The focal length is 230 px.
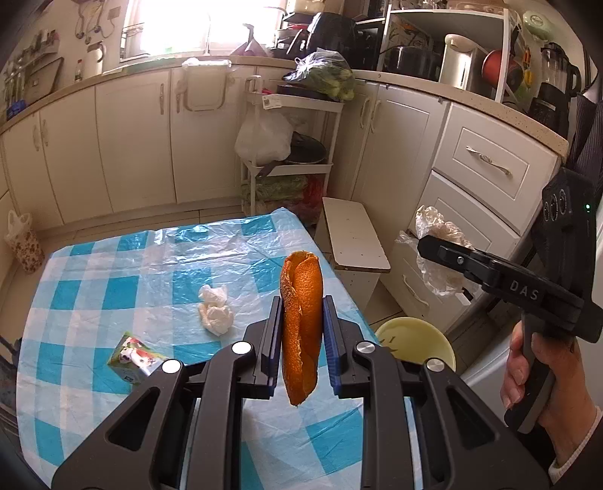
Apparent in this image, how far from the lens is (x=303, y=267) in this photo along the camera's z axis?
0.128m

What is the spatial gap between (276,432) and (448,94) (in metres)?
0.771

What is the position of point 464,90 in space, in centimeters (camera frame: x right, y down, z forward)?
(42.8, -40.0, 38.4)

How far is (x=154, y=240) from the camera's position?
0.318 meters

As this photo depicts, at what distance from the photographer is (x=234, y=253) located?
1.082 feet

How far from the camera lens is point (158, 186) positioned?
0.940m

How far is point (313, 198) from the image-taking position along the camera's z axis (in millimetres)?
1055

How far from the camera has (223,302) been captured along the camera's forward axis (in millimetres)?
245

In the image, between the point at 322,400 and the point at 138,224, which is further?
the point at 138,224

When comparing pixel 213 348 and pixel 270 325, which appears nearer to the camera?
pixel 270 325

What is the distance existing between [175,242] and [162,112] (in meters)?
0.789

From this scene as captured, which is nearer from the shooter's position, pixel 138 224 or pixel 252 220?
pixel 252 220

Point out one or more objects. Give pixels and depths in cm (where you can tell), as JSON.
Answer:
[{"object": "white shelf cart", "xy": [290, 150]}, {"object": "white stool", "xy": [354, 237], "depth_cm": 70.5}, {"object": "floral bag", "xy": [24, 244]}, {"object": "crumpled white tissue", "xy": [215, 313], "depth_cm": 23.0}, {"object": "pale yellow bin", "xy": [418, 339], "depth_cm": 50.3}, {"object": "small green carton", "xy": [133, 358], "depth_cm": 13.4}]

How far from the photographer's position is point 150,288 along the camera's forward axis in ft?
0.837

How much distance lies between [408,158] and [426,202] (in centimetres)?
15.8

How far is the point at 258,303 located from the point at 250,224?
155 mm

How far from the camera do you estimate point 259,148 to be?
78.1 cm

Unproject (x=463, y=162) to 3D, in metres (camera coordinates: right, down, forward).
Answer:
(0.429, -0.215, 0.468)
